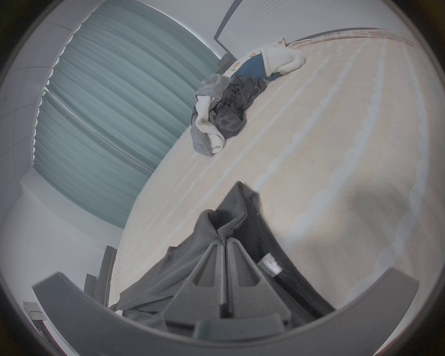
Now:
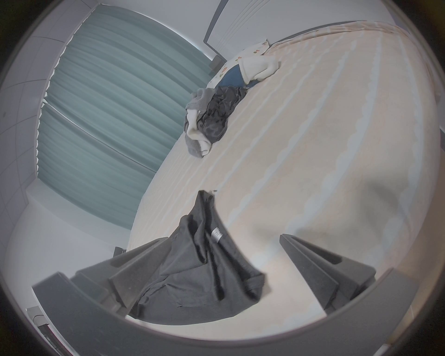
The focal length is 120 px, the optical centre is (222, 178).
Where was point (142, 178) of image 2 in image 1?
[139, 176]
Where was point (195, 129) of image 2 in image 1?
[205, 120]
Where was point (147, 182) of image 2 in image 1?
[144, 182]
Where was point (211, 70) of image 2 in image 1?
[218, 69]
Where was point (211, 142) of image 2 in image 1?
[225, 138]
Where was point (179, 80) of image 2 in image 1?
[185, 77]
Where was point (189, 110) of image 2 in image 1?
[200, 97]
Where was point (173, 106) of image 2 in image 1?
[176, 103]
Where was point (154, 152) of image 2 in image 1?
[153, 150]
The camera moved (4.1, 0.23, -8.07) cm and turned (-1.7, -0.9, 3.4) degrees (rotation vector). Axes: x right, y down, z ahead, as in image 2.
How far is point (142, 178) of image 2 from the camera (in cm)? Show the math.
In image 1: (139, 176)
Lens distortion: too large to triangulate
Depth by eye ≈ 168.3 cm
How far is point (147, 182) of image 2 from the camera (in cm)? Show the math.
In image 1: (144, 182)
Lens distortion: too large to triangulate
Depth by eye ≈ 174.0 cm
